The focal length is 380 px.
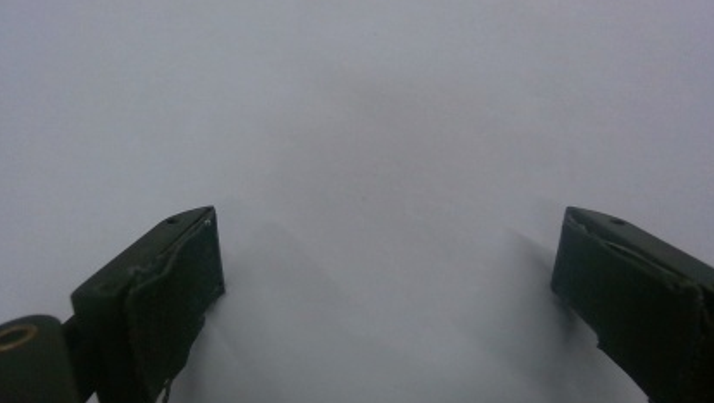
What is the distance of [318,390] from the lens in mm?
103

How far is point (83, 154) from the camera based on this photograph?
13.2cm

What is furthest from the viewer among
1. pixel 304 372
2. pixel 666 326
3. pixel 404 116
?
pixel 404 116

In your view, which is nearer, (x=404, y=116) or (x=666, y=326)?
(x=666, y=326)

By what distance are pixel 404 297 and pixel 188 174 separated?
0.083 metres

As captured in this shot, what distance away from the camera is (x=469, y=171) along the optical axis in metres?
0.129

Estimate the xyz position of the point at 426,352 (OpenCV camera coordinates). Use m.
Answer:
(0.020, 0.044, 0.108)

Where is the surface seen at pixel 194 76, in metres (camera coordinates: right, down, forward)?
(-0.063, -0.048, 0.143)

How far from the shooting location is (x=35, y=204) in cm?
12.4

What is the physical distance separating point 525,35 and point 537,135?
0.144 ft

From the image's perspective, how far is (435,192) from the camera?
0.126m

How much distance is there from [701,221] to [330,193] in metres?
0.121

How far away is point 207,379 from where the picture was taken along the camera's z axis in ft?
0.340

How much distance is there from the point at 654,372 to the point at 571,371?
49 millimetres

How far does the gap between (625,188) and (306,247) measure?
4.26 inches

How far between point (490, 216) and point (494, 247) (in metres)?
0.010

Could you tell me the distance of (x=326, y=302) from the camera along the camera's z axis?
0.370 ft

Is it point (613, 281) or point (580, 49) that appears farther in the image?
point (580, 49)

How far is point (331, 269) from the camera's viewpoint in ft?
0.383

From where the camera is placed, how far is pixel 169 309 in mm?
71

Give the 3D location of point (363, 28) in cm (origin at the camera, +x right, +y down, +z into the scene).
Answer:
(0.2, -6.9, 14.8)

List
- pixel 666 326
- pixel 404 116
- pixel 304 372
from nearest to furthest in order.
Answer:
1. pixel 666 326
2. pixel 304 372
3. pixel 404 116

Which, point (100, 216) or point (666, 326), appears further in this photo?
point (100, 216)
